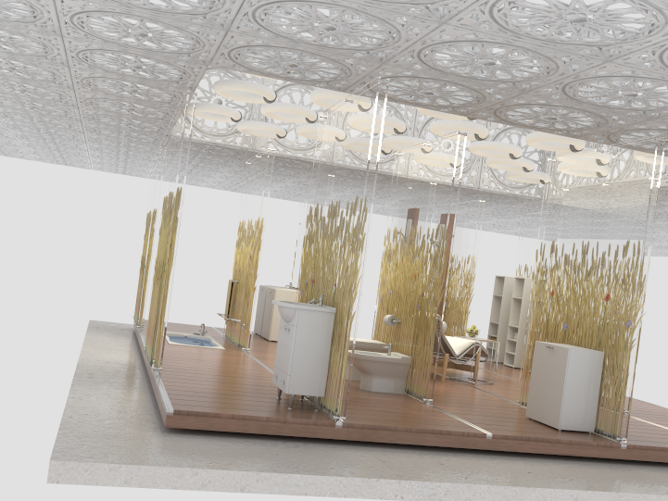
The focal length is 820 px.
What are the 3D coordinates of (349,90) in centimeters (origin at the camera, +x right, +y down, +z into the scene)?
(15, -146, 758)

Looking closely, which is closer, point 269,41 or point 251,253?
point 269,41

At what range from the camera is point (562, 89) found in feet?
21.5

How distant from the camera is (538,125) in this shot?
7994 millimetres

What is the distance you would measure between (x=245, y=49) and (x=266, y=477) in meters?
3.45

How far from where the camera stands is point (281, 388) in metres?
6.56

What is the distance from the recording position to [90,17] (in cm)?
635

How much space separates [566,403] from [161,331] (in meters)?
3.69

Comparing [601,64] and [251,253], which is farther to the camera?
[251,253]

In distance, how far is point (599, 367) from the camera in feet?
23.4

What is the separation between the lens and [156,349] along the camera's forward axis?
7895mm

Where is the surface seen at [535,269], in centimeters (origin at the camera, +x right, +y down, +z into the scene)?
(210, 20, 854)

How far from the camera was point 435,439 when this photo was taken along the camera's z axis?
6.27 m

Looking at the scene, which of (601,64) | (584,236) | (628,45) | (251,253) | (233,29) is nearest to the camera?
(628,45)

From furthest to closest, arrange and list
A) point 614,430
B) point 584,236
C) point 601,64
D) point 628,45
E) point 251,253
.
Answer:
point 251,253 → point 584,236 → point 614,430 → point 601,64 → point 628,45

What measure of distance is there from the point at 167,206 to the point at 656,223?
9.79 m

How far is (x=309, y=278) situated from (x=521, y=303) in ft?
22.7

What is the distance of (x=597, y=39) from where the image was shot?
5270mm

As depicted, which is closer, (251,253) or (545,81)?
(545,81)

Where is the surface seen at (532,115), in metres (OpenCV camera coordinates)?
(1.83, -1.25, 7.58)

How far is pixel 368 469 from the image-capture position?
5392 mm

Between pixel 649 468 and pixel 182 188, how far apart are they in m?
4.81

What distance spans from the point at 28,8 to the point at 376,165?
2893mm
